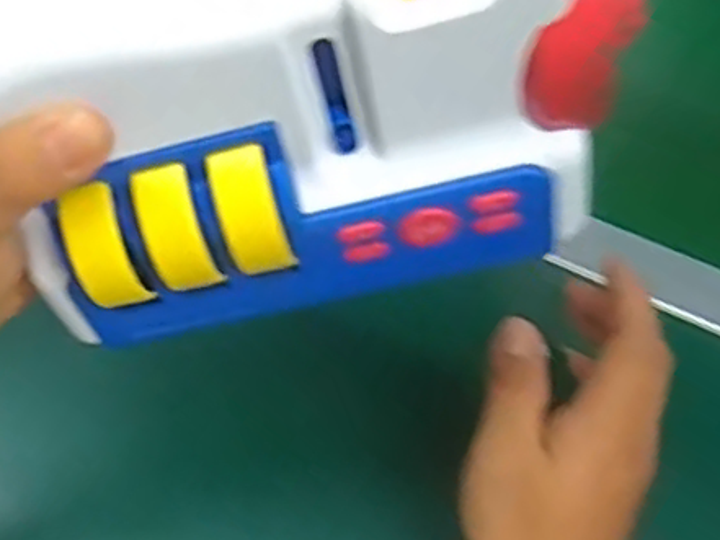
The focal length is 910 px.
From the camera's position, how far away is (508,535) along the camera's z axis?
1.323ft

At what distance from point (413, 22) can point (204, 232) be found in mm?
90

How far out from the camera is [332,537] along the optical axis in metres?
0.500

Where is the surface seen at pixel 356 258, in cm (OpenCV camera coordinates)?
(-0.2, -0.4, 30.0)

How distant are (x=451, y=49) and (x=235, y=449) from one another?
1.043 feet

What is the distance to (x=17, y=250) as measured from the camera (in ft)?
0.916

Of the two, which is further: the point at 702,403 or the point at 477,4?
the point at 702,403

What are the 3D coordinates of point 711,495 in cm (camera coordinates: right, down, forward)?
(16.3, 10.4, 49.1)

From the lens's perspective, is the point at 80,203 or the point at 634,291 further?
the point at 634,291

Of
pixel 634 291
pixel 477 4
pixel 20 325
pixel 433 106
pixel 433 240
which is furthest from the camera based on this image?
pixel 20 325

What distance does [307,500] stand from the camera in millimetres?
506

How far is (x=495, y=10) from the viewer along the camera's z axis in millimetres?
244

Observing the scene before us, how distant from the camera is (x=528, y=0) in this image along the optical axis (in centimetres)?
24.5

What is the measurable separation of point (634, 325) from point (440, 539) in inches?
5.94

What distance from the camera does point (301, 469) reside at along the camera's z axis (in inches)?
20.03

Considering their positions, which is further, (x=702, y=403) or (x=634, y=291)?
(x=702, y=403)

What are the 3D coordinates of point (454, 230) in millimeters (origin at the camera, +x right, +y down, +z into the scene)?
(29, -13, 298)

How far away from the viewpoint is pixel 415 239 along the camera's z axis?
0.977ft

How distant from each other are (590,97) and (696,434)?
27.6 centimetres

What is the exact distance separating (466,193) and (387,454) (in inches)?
9.66

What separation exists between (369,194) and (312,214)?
0.062ft

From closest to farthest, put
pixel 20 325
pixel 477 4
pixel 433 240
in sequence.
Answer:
pixel 477 4
pixel 433 240
pixel 20 325

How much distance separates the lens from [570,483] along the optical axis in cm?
40.3
